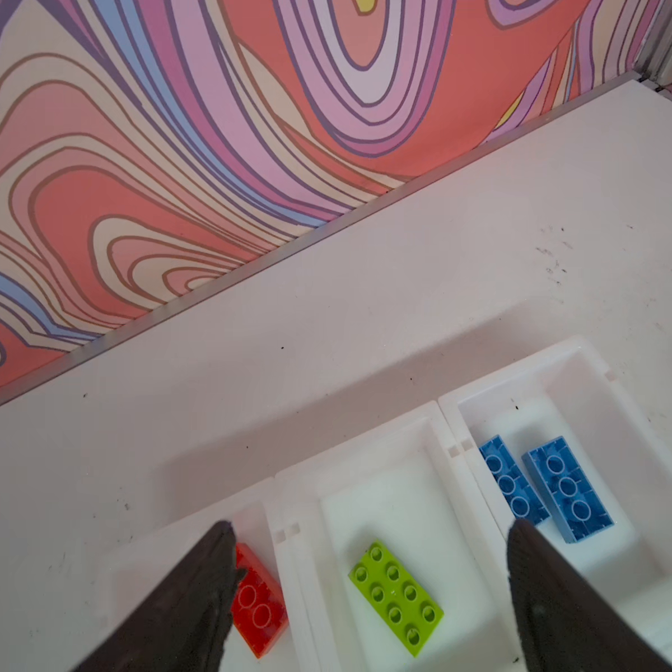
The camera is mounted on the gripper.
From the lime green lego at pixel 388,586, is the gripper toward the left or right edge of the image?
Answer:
Left
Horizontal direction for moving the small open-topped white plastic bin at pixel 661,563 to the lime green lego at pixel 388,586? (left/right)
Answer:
Left
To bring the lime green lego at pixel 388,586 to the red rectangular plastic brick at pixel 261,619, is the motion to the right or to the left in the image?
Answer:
Left
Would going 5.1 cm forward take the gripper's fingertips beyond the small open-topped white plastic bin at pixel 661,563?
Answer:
No
